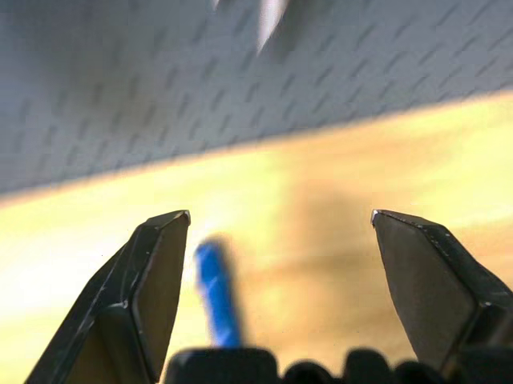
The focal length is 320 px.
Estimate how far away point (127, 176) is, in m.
0.266
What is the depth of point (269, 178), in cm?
24.3
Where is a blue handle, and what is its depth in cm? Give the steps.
Pixel: (217, 292)
Edge pixels: (203, 297), (232, 292)
Apparent span = √((232 − 203)² + (297 − 292)²) = 29 px
Physical span ≈ 1.9 cm
Depth = focal length × physical span / apparent span = 320 × 1.9 / 29 = 21.0 cm
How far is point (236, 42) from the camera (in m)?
0.181
